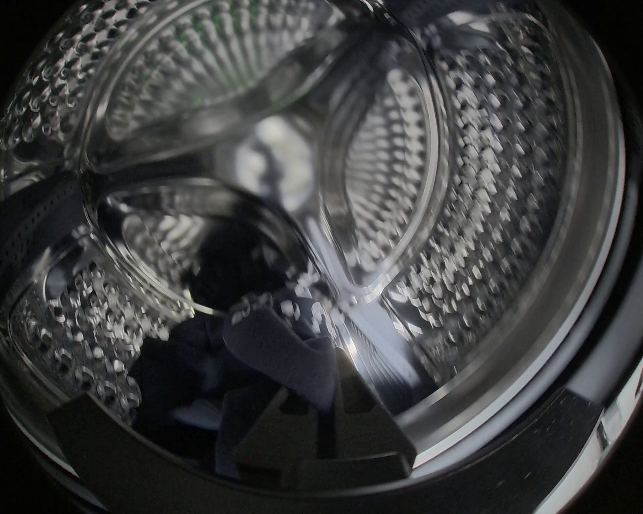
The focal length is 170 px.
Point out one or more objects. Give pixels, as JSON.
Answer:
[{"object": "perforated drum", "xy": [470, 168]}]

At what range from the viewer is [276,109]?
138 millimetres

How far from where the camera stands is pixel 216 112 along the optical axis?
0.403 feet

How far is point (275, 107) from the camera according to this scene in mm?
137
